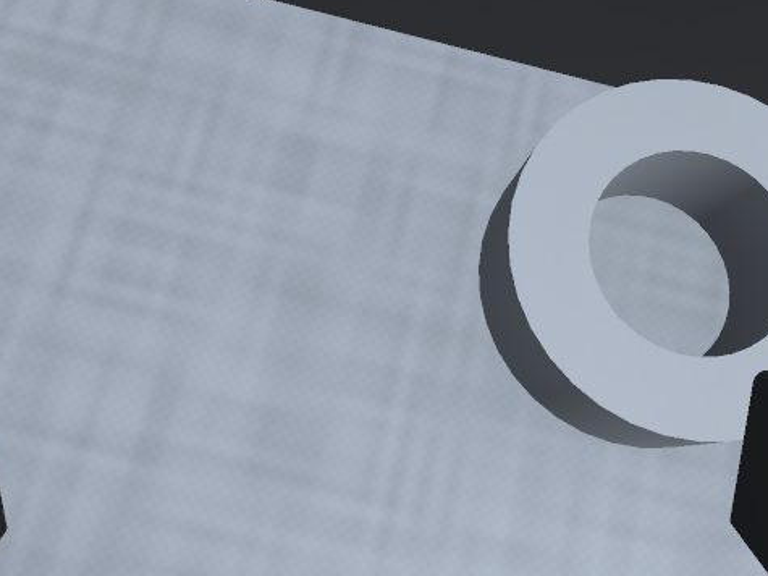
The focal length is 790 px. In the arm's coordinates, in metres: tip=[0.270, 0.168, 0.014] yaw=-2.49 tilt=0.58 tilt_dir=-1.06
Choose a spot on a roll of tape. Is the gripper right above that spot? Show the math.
Roll of tape: pixel (755, 228)
Spot straight below the gripper: (349, 461)
Error right in the image ≈ 0.066 m
Error up in the image ≈ 0.035 m
Image right, in the arm's axes = (cos(yaw), sin(yaw)) = (cos(-2.49), sin(-2.49)) = (-0.795, -0.606)
Image up, in the arm's axes = (-sin(yaw), cos(yaw)) = (0.606, -0.795)
Move = error right * image right + error up * image up = 0.066 * (-0.795, -0.606) + 0.035 * (0.606, -0.795) = (-0.031, -0.068) m
New position = tip + move = (0.270, 0.168) + (-0.031, -0.068) = (0.239, 0.100) m
Distance to move = sqrt((-0.031)^2 + (-0.068)^2) = 0.075 m
Lined up (within 0.02 m)? 0.075 >= 0.02, so no
